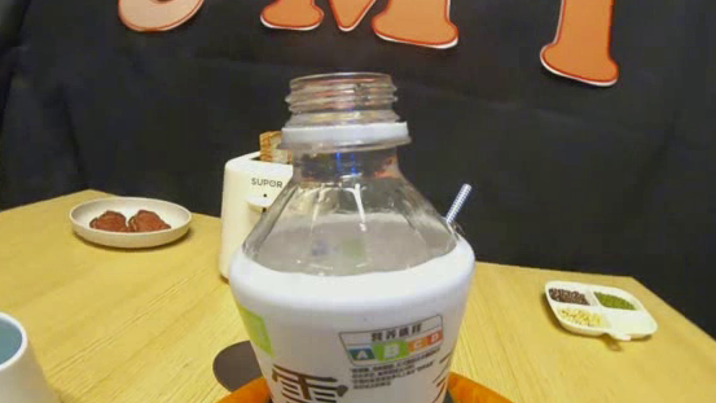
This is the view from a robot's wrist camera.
What's the distance to the tea bottle located at [355, 362] from the camera position in inches? Return JSON. Answer: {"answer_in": 3.3}
What's the distance to the divided dish located at [600, 309] from the camera position in inches? Return JSON. Answer: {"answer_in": 17.7}
What's the distance to the wooden table located at [666, 389] from the camera position in inches? Return JSON. Answer: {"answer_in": 11.4}
What's the distance to point [512, 27] from the camera position in inches? Return JSON. Answer: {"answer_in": 23.7}
What's the distance to point [664, 307] from the camera position in inches? Return JSON. Answer: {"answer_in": 19.0}
